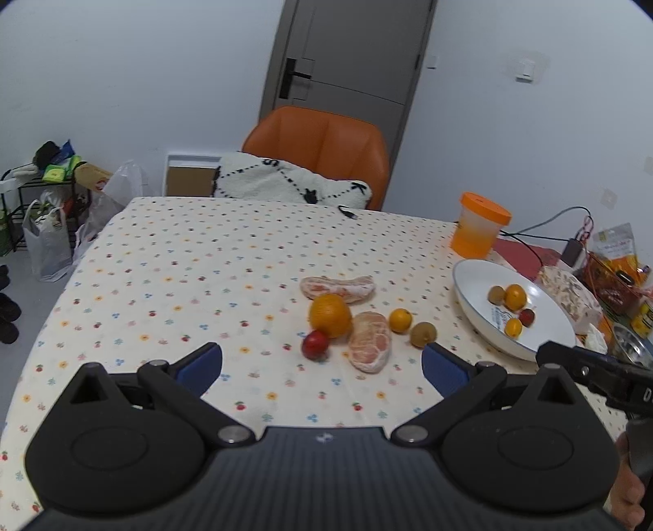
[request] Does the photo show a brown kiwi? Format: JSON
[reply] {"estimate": true}
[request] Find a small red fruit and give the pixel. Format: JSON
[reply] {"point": [315, 344]}
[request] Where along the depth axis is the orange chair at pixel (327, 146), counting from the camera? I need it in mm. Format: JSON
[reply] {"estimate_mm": 946}
